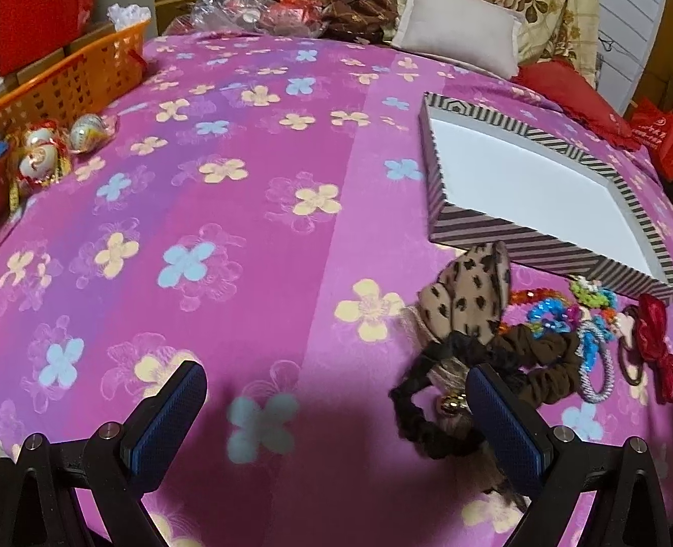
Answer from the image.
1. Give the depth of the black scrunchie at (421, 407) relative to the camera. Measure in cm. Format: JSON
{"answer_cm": 14.7}
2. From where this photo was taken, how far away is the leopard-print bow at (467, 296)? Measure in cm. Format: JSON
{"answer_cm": 14.5}
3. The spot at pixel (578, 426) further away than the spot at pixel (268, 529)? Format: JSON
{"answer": true}
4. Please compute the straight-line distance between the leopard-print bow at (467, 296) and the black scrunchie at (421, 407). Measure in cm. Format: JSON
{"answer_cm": 6.2}
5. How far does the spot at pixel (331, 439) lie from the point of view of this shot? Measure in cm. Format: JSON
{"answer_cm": 13.5}
